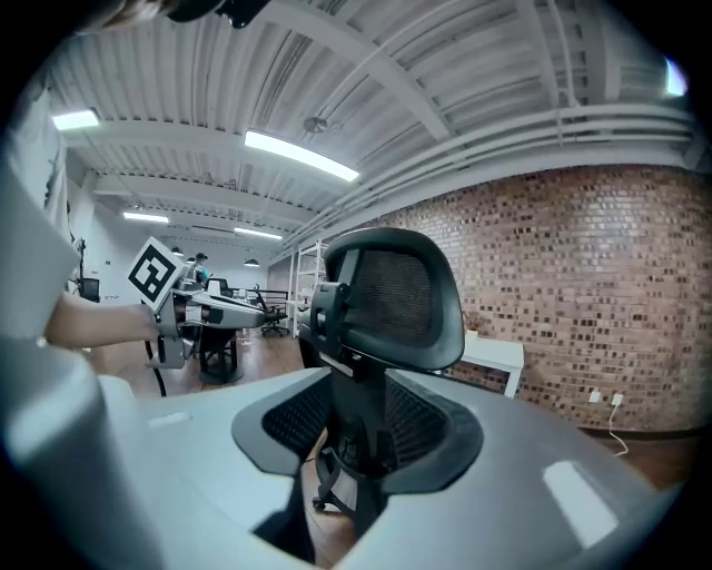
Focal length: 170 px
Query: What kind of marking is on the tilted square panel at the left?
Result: It has a black-and-white, blocky square pattern like a fiducial marker.
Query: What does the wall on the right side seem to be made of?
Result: Brick
Query: For this image, is the point at <275, 370> less than 9 feet away from the camera?
Result: Yes
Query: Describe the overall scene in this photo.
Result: This is a wide, fisheye view of an indoor workspace with a pale ceiling, exposed pipes and bright rectangular lights. A dark office chair with a mesh back stands near the center, and a person's arm with a device at the wrist reaches in from the left. More furniture and shelving can be seen farther back in the room.
Query: Estimate how far from the lens the point at <328, 307> is.
Result: 0.7 feet
Query: Is the chair at <401, 295> less than 1 foot out from the lens?
Result: Yes
